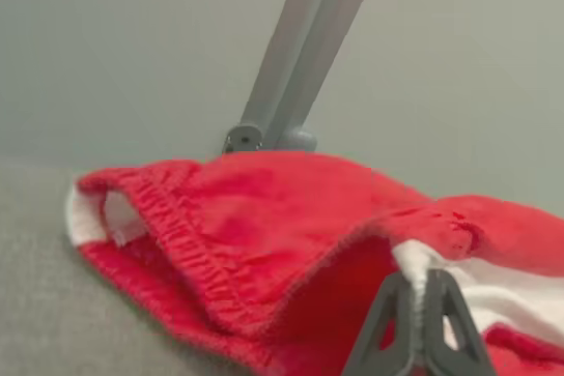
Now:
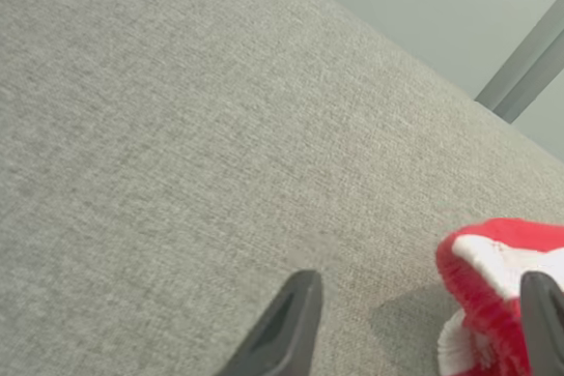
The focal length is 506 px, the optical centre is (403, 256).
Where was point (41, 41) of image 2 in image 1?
out of view
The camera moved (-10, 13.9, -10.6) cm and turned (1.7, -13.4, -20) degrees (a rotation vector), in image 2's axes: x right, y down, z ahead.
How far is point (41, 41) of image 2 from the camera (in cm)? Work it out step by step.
Same point in image 1: out of view, so can't triangulate
Estimated depth ≈ 14.9 cm
